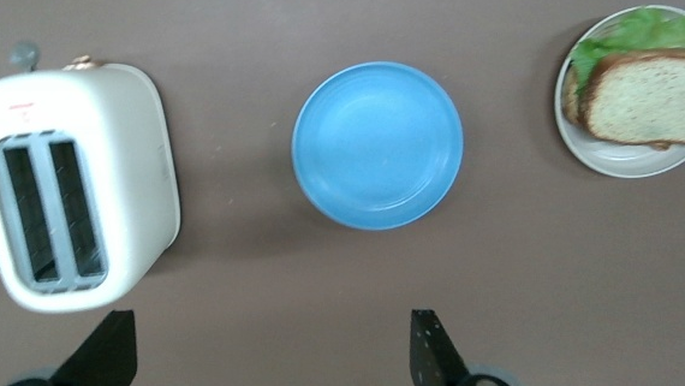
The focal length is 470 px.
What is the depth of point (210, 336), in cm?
61.1
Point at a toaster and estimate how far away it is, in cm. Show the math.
Position in the image: (69, 150)
Edge pixels: (53, 70), (99, 306)
Size in the image = √((99 - 53)² + (306 - 70)²) = 240 px
Real size ≈ 21.8 cm
Distance = focal length · real size / size in the image = 470 · 21.8 / 240 = 42.7 cm
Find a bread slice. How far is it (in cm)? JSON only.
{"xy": [632, 99], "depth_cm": 51.5}
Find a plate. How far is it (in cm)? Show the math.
Position in the image: (379, 135)
Edge pixels: (292, 146), (462, 146)
Size in the image = 462 - 292 = 170 px
Real size ≈ 19.9 cm
Distance = focal length · real size / size in the image = 470 · 19.9 / 170 = 55.0 cm
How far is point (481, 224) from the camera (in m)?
0.585
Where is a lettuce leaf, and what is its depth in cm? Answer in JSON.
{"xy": [645, 29], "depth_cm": 50.7}
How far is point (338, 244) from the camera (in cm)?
58.9
